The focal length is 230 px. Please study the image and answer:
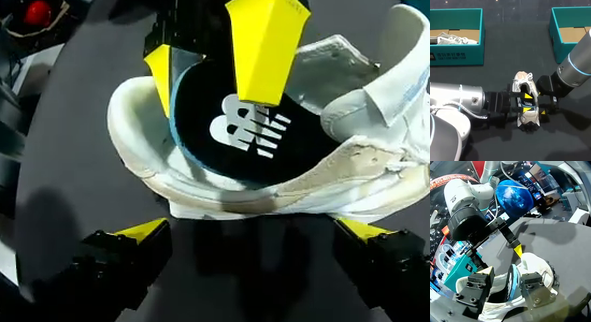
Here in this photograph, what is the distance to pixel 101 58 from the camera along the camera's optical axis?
0.26 meters

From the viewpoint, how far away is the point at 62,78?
267mm

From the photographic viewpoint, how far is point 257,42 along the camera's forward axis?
0.07 m

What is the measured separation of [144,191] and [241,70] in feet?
0.54

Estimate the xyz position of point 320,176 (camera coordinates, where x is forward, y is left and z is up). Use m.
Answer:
(0.096, -0.048, -0.008)

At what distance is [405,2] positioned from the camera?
0.23 meters

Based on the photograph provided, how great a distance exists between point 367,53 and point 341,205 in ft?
0.71

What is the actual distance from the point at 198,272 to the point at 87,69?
0.28 metres

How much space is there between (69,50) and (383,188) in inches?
17.17

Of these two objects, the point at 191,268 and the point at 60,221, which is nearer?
the point at 191,268

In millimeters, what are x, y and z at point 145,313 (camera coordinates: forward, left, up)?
(176, 72, -146)

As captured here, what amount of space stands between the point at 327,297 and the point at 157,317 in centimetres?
15.6

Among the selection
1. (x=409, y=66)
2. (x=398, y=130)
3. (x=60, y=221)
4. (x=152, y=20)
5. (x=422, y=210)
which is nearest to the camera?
(x=409, y=66)

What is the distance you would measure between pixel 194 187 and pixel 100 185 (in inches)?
5.83

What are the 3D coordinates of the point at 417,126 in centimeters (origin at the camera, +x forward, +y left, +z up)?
(8.4, -10.6, 1.6)

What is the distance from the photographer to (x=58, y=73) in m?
0.27

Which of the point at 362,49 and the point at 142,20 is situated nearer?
the point at 362,49

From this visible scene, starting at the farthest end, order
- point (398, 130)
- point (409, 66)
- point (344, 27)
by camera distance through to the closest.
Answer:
point (344, 27) > point (398, 130) > point (409, 66)

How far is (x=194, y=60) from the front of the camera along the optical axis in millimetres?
104

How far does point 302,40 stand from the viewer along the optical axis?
23.0 cm

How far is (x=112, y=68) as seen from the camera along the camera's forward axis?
255 millimetres

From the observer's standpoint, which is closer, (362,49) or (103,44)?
(362,49)

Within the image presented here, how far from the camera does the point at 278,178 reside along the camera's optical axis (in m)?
0.11
